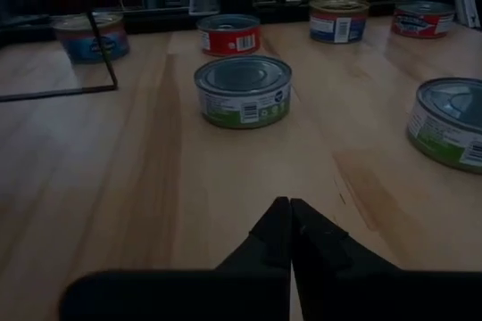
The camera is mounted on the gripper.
On screen, relative to the green-labelled tin at pixel column 478, row 127, is the silver tin lid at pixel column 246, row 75 up or down? -> Up.
which direction should the gripper slide sideways so it gets farther from the blue-and-red label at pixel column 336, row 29? -> Left.
Imagine the robot picked up the green-labelled tin at pixel column 478, row 127 and placed it at the blue-and-red label. Would it have moved the object closer to the camera or farther from the camera? -> Farther.
Which horizontal direction does the blue-and-red label take toward the green-labelled tin at pixel column 478, row 127 in this image, right or left? -> Right.
Regarding the picture, is the blue-and-red label down or up from the green-labelled tin at pixel column 478, row 127? -> Up.
